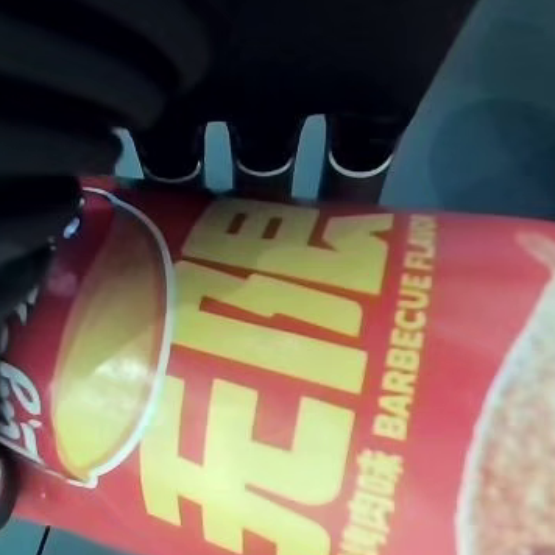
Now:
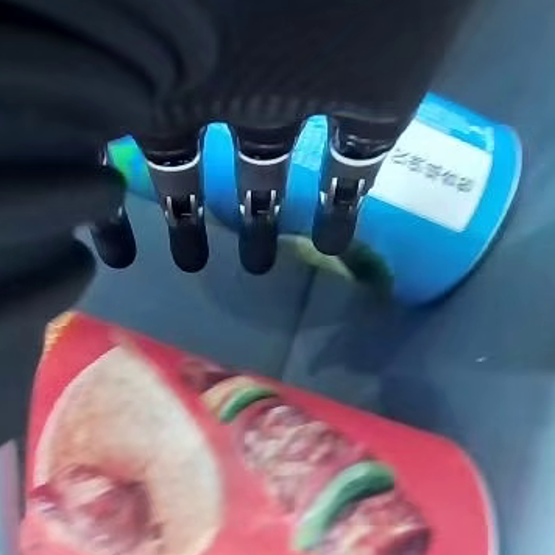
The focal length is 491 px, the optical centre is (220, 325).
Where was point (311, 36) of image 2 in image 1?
on the gripper
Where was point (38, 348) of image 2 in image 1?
on the gripper
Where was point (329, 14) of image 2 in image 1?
on the gripper
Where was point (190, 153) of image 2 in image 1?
on the gripper
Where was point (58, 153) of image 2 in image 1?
on the gripper
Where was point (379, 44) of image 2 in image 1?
on the gripper
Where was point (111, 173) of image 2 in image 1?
on the gripper
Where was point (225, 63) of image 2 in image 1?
on the gripper
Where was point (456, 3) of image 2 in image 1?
on the gripper
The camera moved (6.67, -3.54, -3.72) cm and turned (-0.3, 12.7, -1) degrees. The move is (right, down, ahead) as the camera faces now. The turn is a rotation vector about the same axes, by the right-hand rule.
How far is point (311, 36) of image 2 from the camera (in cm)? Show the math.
Match in image 1: it moves with the camera, so can't triangulate
Depth by eye ≈ 6.9 cm
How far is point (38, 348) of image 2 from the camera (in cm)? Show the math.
Match in image 1: it moves with the camera, so can't triangulate
Depth by eye ≈ 6.4 cm
